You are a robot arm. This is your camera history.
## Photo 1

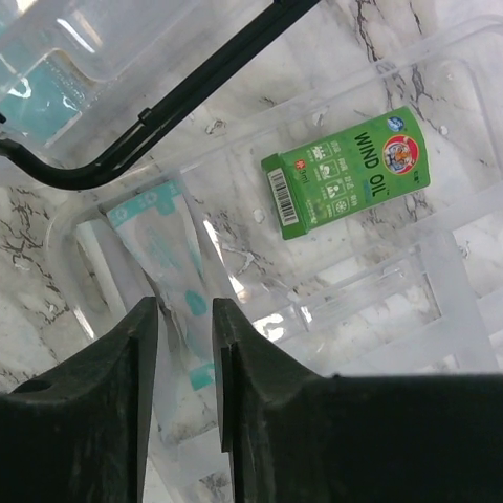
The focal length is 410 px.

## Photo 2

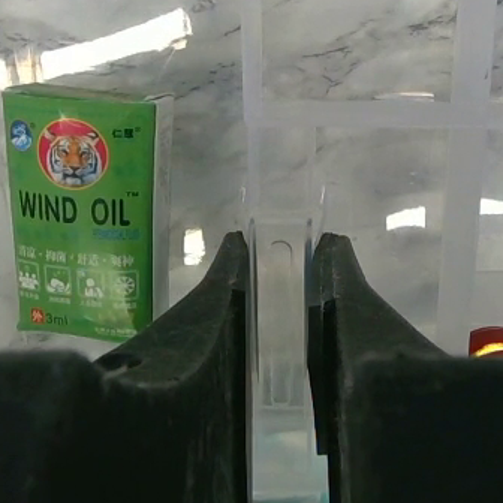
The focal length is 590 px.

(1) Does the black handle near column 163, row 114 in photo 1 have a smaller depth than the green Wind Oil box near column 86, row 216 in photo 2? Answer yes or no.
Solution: yes
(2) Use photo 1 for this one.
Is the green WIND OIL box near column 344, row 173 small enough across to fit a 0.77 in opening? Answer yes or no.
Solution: no
